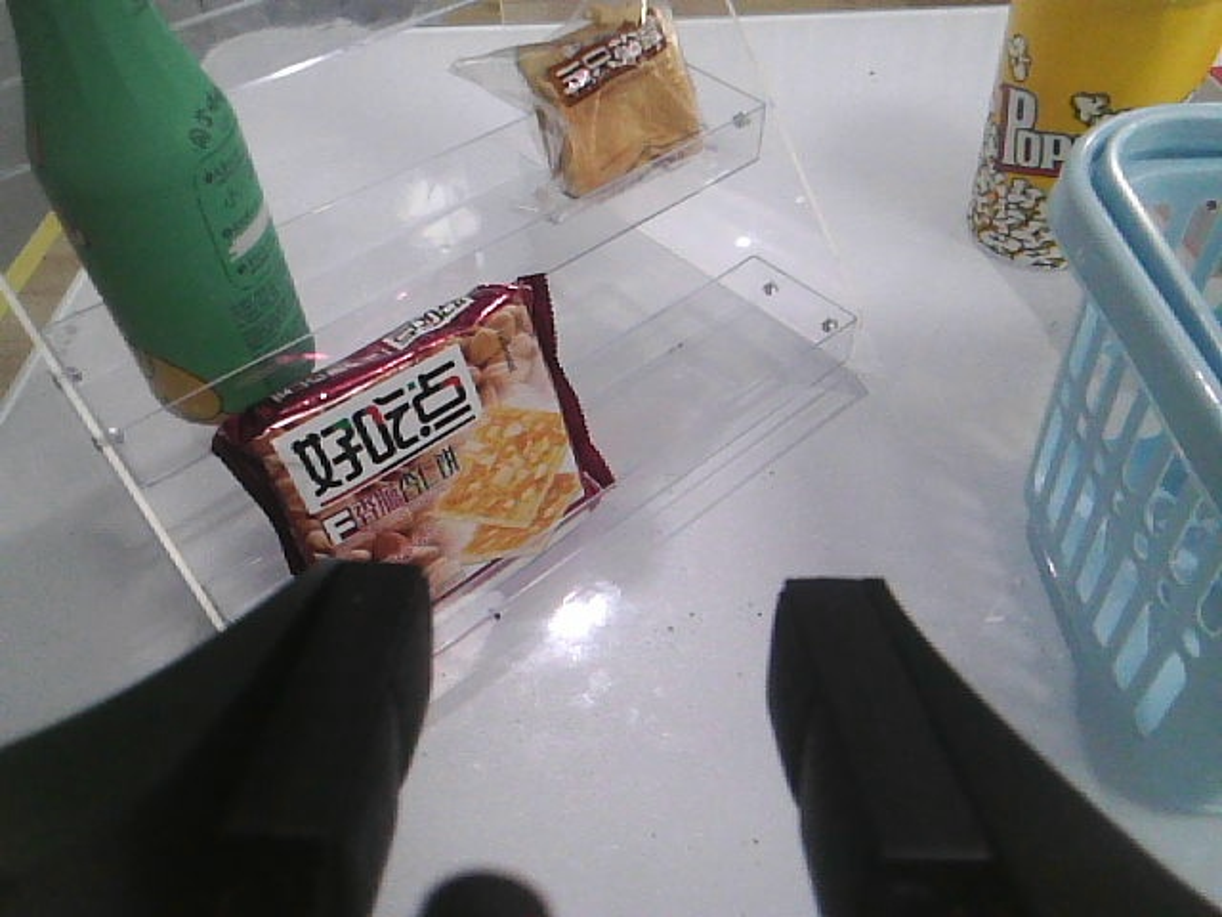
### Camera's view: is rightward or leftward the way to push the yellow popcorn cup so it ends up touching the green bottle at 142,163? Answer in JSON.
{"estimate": "leftward"}

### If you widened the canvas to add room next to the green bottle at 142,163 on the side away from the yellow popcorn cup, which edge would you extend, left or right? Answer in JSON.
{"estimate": "left"}

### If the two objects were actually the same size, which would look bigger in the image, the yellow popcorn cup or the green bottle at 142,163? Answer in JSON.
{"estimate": "the green bottle"}

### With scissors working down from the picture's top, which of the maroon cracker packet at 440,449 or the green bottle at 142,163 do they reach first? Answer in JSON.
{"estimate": "the green bottle"}

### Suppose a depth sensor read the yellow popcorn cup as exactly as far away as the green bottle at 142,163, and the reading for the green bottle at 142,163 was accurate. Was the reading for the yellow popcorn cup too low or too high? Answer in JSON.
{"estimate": "too low"}

